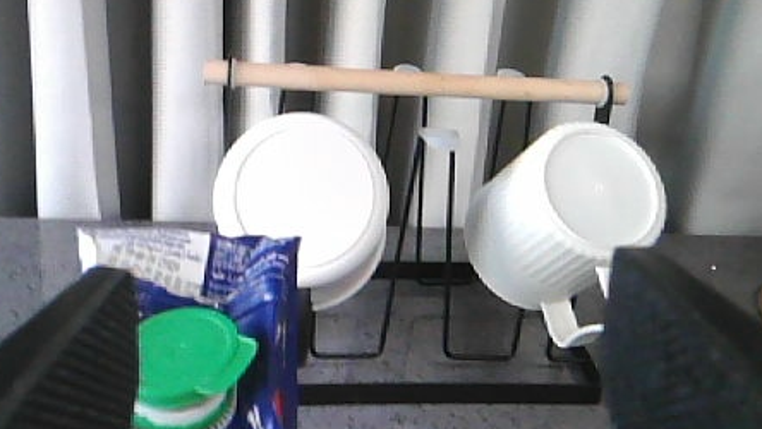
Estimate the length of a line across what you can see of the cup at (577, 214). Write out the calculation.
Actual span ≈ 11.5 cm
Opposite edges: (507, 301), (635, 144)
Span in the image = √((635 − 507)² + (301 − 144)²) = 203 px
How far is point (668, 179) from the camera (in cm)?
74.0
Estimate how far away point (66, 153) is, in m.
0.617
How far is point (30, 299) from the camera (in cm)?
54.9
